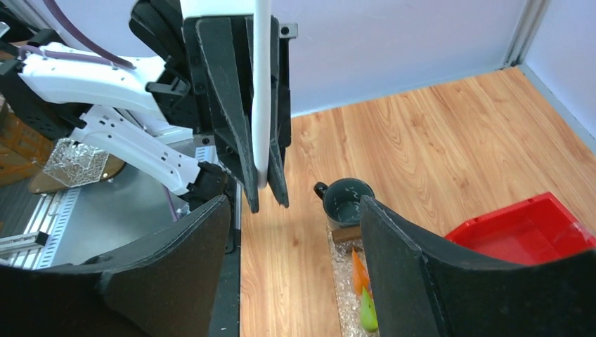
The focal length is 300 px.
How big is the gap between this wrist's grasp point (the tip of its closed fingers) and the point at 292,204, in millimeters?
506

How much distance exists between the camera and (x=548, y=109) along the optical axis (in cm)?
64.3

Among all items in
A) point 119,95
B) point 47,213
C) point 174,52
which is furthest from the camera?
point 47,213

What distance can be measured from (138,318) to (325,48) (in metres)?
0.726

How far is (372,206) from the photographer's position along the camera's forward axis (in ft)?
0.407

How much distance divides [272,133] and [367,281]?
298 millimetres

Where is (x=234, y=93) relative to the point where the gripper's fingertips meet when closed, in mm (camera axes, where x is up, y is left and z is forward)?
(64, 32, 40)

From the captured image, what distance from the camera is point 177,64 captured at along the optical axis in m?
0.287

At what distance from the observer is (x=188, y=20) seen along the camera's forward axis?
0.191 metres

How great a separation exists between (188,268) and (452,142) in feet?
2.216

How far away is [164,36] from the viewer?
257mm

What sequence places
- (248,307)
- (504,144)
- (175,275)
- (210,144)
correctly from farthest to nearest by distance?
(504,144)
(248,307)
(210,144)
(175,275)

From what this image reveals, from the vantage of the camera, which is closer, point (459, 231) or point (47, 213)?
point (459, 231)

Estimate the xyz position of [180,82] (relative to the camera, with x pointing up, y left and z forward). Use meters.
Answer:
(0.090, 0.121, 0.320)

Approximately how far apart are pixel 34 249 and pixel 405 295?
3.120ft

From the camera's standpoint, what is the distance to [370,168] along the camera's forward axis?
25.93 inches

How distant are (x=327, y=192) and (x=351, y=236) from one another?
0.091 m

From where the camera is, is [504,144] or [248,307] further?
[504,144]

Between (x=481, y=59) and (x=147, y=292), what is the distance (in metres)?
0.919

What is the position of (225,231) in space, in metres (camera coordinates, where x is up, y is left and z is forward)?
(-0.030, 0.032, 0.140)

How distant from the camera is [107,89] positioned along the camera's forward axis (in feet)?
1.158

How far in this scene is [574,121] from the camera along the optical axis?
616 mm

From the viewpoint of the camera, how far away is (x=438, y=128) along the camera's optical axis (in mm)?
678

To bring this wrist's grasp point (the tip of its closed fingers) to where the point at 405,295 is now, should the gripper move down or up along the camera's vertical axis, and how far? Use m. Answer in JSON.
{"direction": "down", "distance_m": 0.018}

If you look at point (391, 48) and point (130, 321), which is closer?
point (130, 321)

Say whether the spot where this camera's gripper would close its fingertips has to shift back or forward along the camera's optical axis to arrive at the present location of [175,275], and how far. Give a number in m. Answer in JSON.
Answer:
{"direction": "back", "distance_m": 0.065}

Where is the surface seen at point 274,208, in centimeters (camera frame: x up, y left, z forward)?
(-9.0, 4.4, 65.5)
